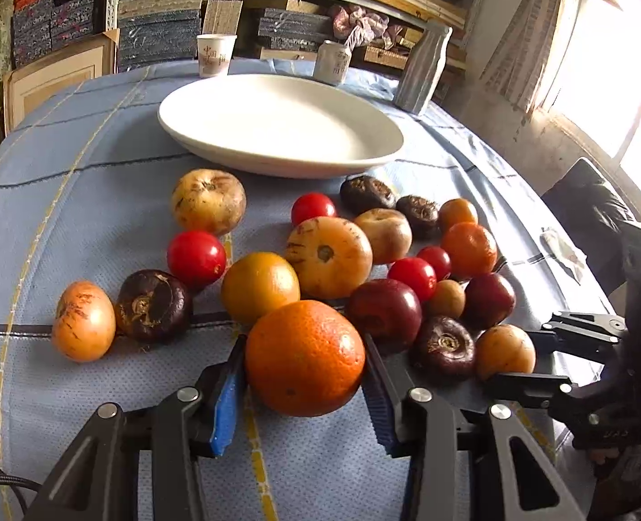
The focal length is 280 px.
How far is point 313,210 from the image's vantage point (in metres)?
0.168

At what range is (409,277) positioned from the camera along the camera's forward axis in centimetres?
15.4

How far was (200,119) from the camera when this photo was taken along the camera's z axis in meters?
0.248

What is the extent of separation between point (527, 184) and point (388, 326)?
469mm

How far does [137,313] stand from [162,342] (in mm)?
18

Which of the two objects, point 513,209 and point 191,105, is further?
point 513,209

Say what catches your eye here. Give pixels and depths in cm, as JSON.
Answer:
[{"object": "dark red fruit", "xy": [384, 315], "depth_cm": 12.6}, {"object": "dark brown fruit", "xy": [153, 306], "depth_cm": 10.9}, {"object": "wide white plate", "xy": [281, 125], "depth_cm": 27.9}, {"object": "yellow-orange fruit", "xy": [260, 286], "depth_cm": 11.7}, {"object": "pale flattened fruit", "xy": [329, 257], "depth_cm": 14.2}, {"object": "speckled orange-yellow fruit", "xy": [83, 322], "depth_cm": 8.6}]

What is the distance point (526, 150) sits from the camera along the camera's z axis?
1117 mm

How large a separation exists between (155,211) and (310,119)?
0.221 metres

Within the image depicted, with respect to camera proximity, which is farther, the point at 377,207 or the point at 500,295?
the point at 377,207

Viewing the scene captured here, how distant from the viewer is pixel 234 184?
0.512 feet

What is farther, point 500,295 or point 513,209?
point 513,209

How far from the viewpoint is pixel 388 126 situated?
0.952ft

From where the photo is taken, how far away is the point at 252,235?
176 mm

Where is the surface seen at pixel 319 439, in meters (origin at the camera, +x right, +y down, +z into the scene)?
(0.001, 0.080, 0.106)

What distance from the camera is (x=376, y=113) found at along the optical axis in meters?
0.311

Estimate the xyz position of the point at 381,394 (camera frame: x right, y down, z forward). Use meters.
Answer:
(0.020, 0.042, 0.080)

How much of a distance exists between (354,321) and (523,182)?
1.554 feet
